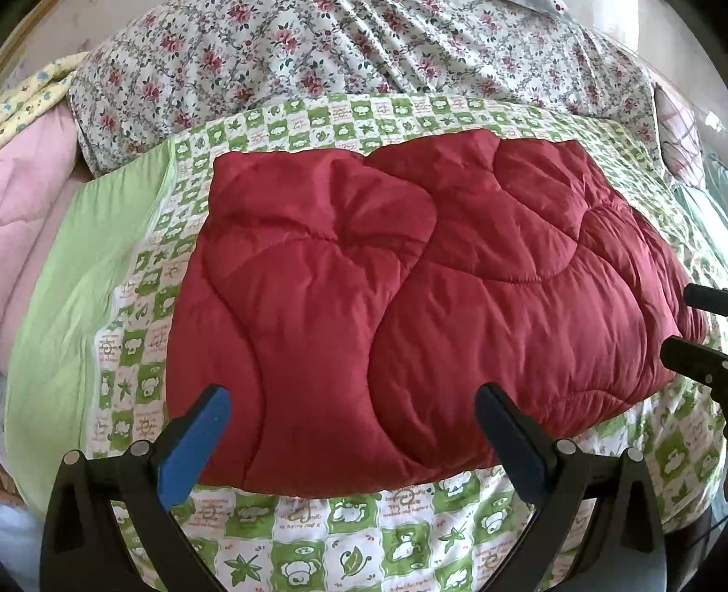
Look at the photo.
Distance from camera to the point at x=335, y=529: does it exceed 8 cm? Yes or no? yes
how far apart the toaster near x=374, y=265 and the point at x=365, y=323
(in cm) I can't tell, because I don't see any toaster.
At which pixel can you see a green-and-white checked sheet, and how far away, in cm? x=320, y=534, 15.5 cm
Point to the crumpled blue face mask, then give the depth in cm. I don't see a crumpled blue face mask.
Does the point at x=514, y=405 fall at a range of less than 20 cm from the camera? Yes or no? yes
